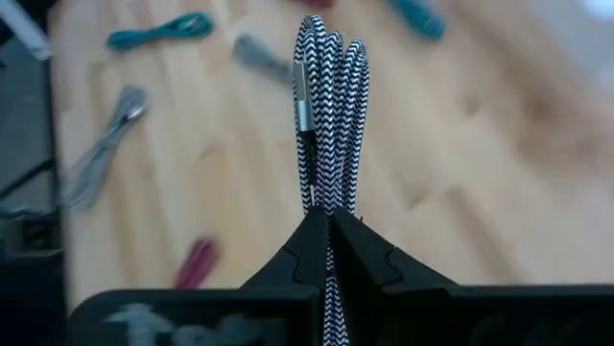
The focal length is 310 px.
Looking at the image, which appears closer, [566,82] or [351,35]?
[566,82]

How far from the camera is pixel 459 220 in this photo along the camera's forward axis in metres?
0.24

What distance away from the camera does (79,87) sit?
0.44m

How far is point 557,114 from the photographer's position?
232mm

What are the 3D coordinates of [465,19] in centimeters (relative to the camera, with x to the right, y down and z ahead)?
(14.4, -13.5, 27.6)

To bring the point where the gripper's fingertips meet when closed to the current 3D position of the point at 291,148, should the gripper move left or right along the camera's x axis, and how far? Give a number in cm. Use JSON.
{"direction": "left", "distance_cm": 2.3}

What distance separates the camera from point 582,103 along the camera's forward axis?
229 mm

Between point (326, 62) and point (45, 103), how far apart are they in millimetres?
532

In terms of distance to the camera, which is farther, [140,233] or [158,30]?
[158,30]

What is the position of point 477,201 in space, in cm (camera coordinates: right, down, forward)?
(13.1, 2.2, 23.5)

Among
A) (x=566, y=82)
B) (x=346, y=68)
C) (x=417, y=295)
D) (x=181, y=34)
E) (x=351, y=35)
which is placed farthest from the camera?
(x=181, y=34)

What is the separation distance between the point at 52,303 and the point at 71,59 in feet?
1.14

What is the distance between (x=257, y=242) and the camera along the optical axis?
0.29 m

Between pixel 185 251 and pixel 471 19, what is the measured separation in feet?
1.12

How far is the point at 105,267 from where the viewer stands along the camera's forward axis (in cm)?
33.9

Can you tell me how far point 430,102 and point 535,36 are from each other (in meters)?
0.10

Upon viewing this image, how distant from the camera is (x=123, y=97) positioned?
387 mm

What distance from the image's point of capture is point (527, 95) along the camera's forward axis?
24.3cm

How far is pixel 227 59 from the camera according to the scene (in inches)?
14.14

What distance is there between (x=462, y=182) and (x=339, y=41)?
180 mm

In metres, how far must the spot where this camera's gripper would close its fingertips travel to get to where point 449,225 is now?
0.16

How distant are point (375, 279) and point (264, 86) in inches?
11.58

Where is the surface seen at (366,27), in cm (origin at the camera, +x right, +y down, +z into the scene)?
(6.1, -14.3, 30.8)

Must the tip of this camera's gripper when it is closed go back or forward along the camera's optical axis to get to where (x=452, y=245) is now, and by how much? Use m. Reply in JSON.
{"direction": "forward", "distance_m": 0.124}

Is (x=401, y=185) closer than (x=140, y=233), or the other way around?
(x=401, y=185)

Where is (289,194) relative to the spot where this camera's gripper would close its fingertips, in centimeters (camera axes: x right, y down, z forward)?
(-2.4, 0.2, 17.9)

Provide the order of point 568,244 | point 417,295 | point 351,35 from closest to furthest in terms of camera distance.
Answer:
point 417,295
point 568,244
point 351,35
